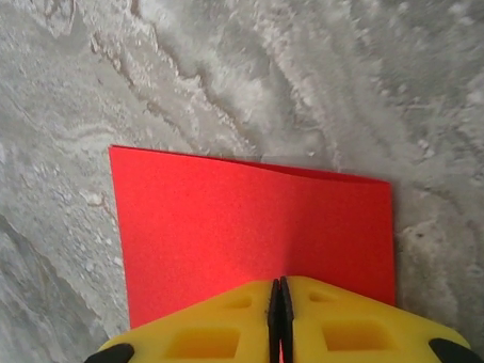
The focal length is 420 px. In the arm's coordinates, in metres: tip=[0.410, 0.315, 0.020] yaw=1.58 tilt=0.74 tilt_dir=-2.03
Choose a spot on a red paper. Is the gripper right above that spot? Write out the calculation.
Red paper: at (209, 224)
Spot straight below the gripper: (289, 291)
Error right in the picture ≈ -0.024 m
Error up in the picture ≈ 0.012 m
Picture right, in the arm's axes = (cos(yaw), sin(yaw)) = (cos(1.58), sin(1.58)) = (-0.009, 1.000)
Picture up, in the arm's axes = (-sin(yaw), cos(yaw)) = (-1.000, -0.009)
Move = error right · picture right + error up · picture up = -0.024 · (-0.009, 1.000) + 0.012 · (-1.000, -0.009) = (-0.012, -0.024) m
Target = tip + move = (0.410, 0.315) + (-0.012, -0.024) = (0.398, 0.291) m
Length of the move = √((-0.012)² + (-0.024)²) = 0.027 m
Lined up (within 0.02 m)? 0.027 ≥ 0.02, so no
